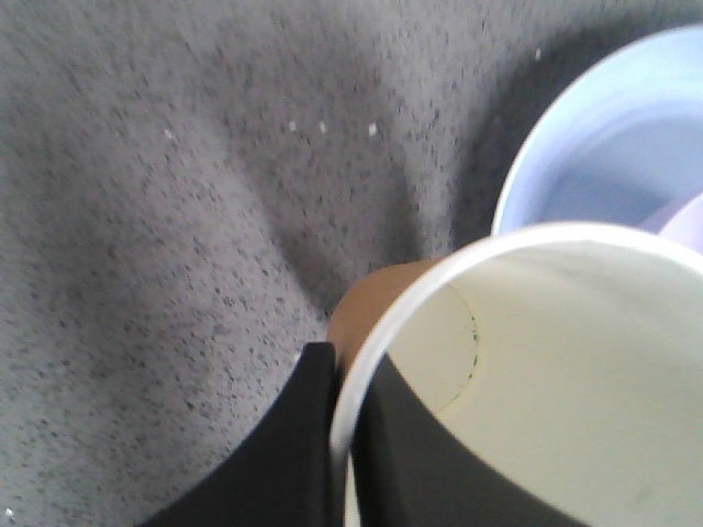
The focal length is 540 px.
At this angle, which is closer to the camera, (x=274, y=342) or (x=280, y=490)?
(x=280, y=490)

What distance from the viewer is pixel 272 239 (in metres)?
0.253

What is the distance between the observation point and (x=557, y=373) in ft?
0.467

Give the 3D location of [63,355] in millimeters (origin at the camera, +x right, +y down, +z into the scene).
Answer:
(-123, 51, 244)

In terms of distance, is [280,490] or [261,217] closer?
[280,490]

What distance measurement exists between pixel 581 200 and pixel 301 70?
143 mm

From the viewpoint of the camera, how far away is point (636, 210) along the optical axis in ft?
0.833

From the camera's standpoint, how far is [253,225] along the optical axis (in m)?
0.252

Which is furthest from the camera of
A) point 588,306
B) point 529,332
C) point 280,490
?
point 529,332

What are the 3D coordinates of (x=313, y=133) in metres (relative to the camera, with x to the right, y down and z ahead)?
(-0.012, -0.051, 0.255)

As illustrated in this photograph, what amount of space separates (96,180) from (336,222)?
110 mm

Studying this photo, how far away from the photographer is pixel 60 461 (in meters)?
0.244

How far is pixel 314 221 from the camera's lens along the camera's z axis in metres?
0.254

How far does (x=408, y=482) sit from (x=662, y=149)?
9.68 inches

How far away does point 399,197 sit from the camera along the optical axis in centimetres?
25.7

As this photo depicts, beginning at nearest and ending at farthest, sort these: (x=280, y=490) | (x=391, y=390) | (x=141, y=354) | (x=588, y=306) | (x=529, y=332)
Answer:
(x=280, y=490), (x=391, y=390), (x=588, y=306), (x=529, y=332), (x=141, y=354)

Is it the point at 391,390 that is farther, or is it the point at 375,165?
the point at 375,165

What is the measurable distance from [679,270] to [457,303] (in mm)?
96

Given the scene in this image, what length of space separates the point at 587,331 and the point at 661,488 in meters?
0.035

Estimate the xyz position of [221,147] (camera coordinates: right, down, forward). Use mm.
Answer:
(-55, -43, 251)

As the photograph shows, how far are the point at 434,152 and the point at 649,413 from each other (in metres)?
0.162

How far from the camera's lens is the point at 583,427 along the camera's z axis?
0.131m

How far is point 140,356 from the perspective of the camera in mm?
247
